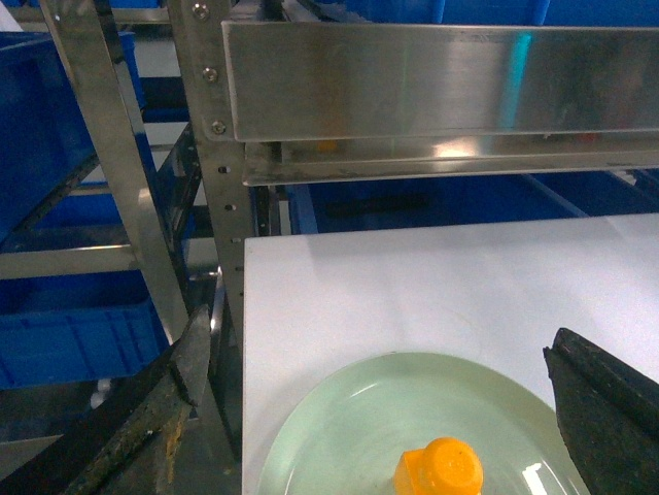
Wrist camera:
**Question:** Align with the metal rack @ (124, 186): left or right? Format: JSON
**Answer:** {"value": "left"}

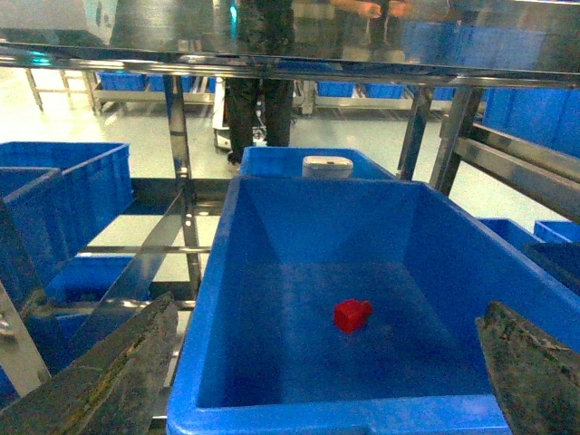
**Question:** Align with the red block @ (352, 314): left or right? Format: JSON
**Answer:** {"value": "right"}

